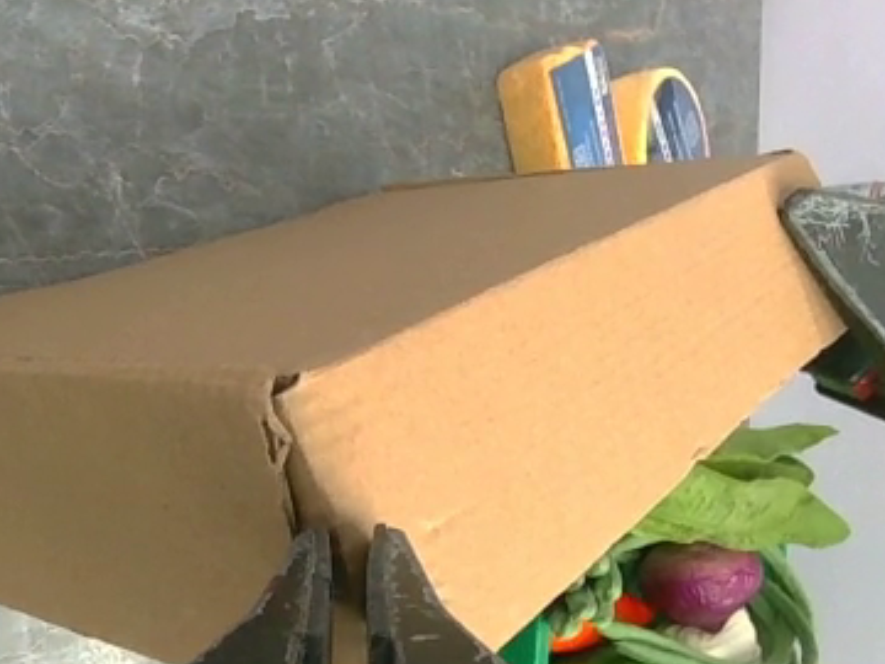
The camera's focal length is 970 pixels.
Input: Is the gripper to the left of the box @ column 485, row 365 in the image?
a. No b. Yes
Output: b. Yes
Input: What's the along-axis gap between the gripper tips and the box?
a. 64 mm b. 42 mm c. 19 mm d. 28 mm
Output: b. 42 mm
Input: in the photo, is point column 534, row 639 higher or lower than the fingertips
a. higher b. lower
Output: b. lower
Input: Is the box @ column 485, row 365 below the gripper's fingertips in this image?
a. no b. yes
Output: a. no
